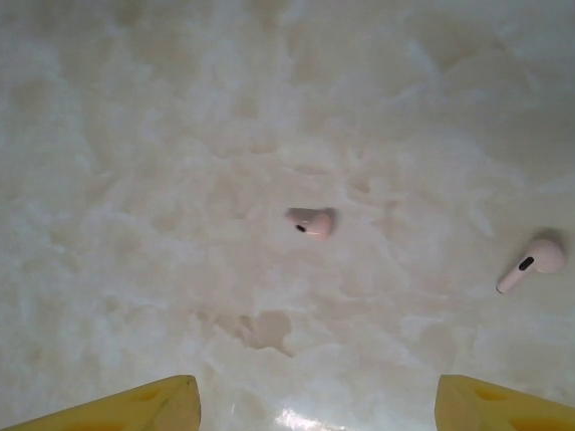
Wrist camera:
What's the forward offset of the pale pink earbud seen at column 316, row 223 from the fingertips along the tool axis, in cm?
14.4 centimeters
